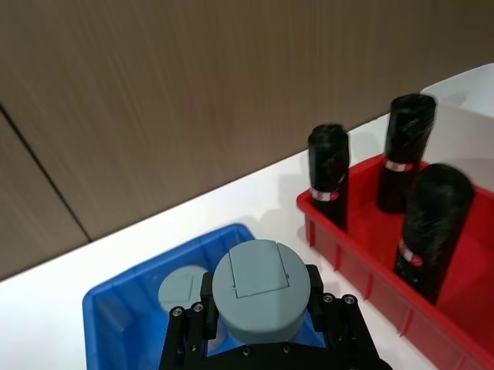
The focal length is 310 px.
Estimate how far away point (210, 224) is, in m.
0.458
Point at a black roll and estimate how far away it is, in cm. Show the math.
Pixel: (328, 139)
Edge pixels: (310, 178), (347, 176)
Span in pixels = sqrt((347 - 310)^2 + (178 - 176)^2) = 37 px
True span ≈ 3.8 cm
Distance from the camera = focal length * true span / span in pixels = 310 * 3.8 / 37 = 31.8 cm
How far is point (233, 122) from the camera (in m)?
0.486
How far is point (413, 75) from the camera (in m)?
0.643
